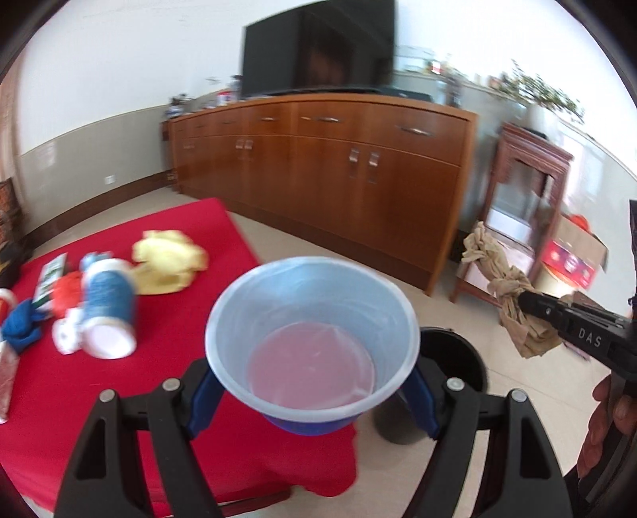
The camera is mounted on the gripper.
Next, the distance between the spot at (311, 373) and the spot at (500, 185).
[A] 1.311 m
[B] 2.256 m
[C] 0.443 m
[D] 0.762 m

A

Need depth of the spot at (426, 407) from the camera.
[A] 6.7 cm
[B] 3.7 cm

A

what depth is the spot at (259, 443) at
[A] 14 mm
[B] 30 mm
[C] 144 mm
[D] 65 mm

C

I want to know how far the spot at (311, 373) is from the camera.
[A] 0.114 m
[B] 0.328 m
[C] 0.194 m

A

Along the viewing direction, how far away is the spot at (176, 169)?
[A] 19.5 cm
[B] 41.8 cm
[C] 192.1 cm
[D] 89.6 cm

C

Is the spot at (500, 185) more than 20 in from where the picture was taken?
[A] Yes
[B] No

A

